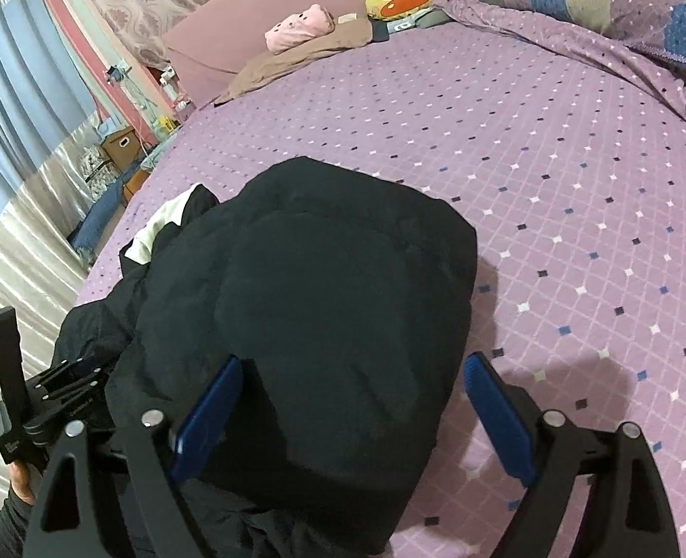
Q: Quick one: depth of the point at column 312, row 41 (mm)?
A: Roughly 985 millimeters from the viewpoint.
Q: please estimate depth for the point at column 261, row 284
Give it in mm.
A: Looks like 142 millimeters.
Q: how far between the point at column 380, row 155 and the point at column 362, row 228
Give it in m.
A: Straight line: 0.254 meters.
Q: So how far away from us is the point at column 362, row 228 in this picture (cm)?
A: It's roughly 15.5 centimeters from the lens.
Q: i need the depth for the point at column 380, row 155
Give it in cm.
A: The depth is 36.9 centimeters.
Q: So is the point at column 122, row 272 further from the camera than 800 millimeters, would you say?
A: nope
